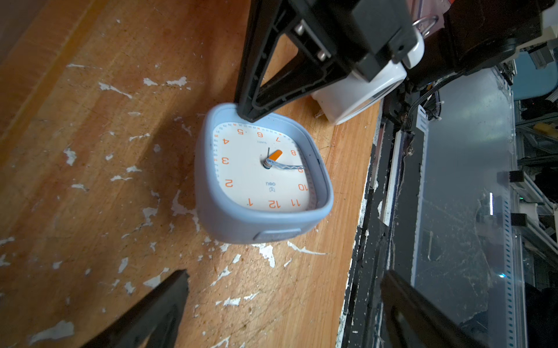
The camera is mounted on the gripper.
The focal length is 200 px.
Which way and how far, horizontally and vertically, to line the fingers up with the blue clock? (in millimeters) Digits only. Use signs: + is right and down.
-12, -16
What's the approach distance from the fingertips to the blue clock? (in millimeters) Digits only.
51
